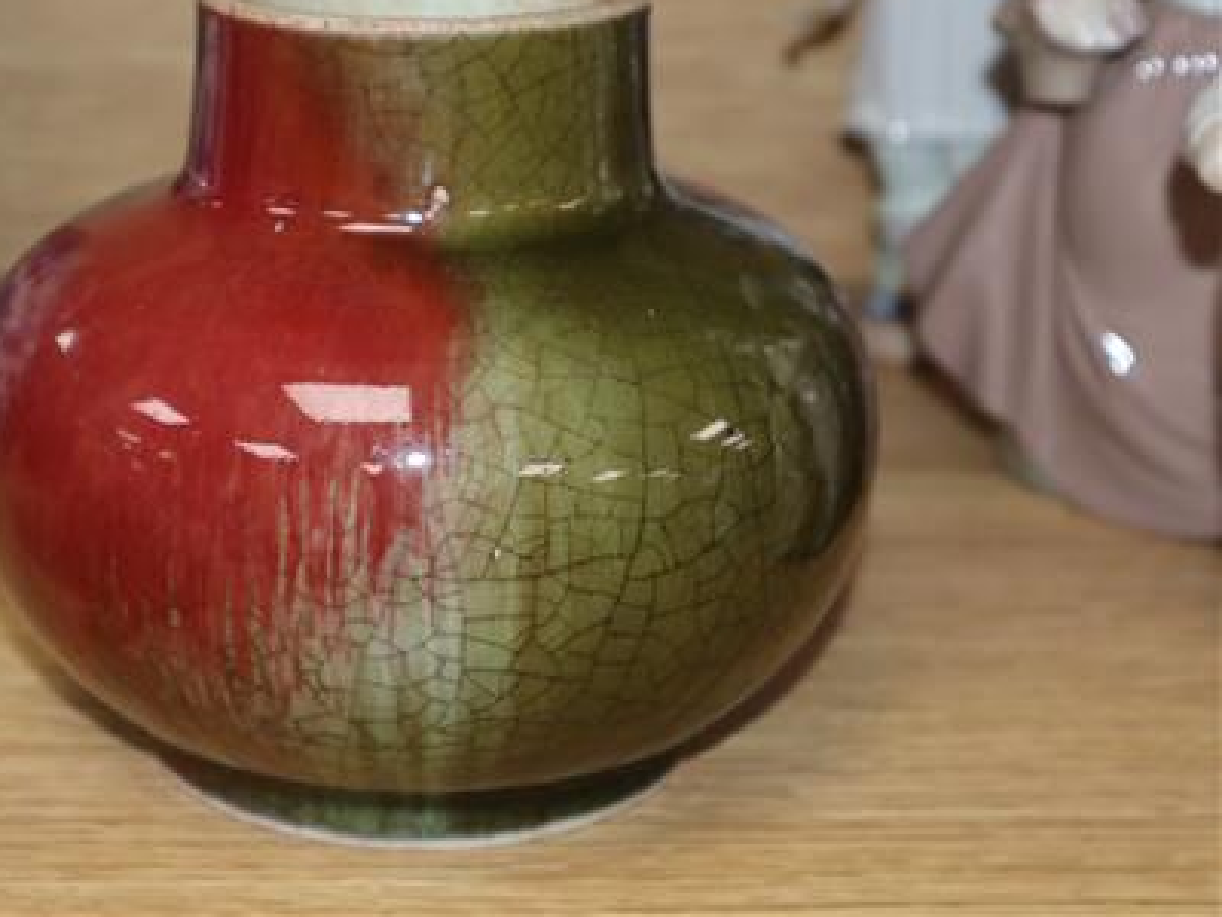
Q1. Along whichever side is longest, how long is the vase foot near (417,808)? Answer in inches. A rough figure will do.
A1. I'd guess 3 inches.

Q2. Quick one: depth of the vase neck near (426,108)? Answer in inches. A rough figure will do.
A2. It's roughly 25 inches from the lens.

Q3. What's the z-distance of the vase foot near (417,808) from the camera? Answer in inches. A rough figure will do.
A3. Estimated at 26 inches.

